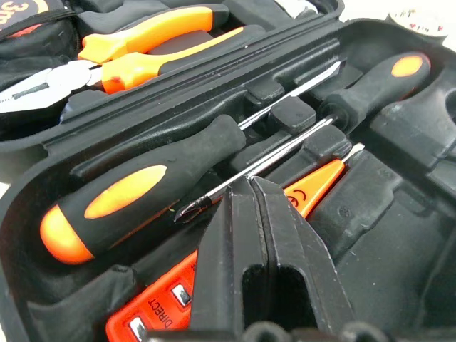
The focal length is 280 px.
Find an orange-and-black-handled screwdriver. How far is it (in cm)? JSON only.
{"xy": [92, 219], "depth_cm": 9.2}
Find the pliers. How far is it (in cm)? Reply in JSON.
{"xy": [112, 64], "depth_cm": 13.5}
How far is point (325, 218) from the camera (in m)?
0.104
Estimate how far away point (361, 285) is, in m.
0.108
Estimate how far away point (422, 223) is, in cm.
12.6
